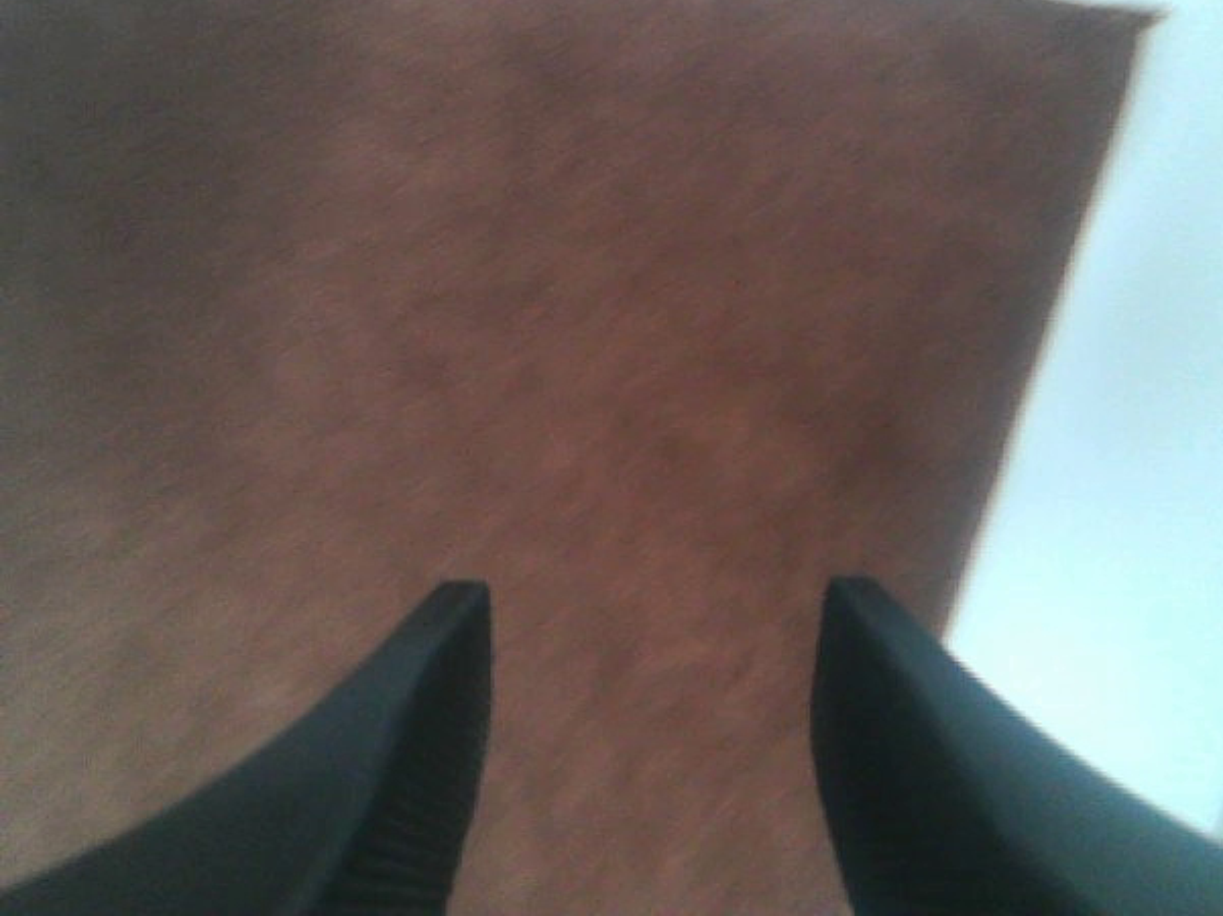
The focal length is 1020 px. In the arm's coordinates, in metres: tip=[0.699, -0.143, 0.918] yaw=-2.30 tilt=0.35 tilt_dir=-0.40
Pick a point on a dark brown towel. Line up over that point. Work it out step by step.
Dark brown towel: at (607, 279)
Spot straight below the gripper: (708, 485)
Error right in the picture ≈ -0.029 m
Error up in the picture ≈ 0.057 m
Picture right, in the arm's axes = (cos(yaw), sin(yaw)) = (cos(-2.30), sin(-2.30)) = (-0.666, -0.746)
Picture up, in the arm's axes = (-sin(yaw), cos(yaw)) = (0.746, -0.666)
Move = error right × picture right + error up × picture up = -0.029 × (-0.666, -0.746) + 0.057 × (0.746, -0.666) = (0.062, -0.016) m
Goal = tip + move = (0.699, -0.143) + (0.062, -0.016) = (0.761, -0.159) m
Distance to move = √(0.062² + (-0.016)²) = 0.064 m
Lined up already (within 0.02 m)? 0.064 ≥ 0.02, so no
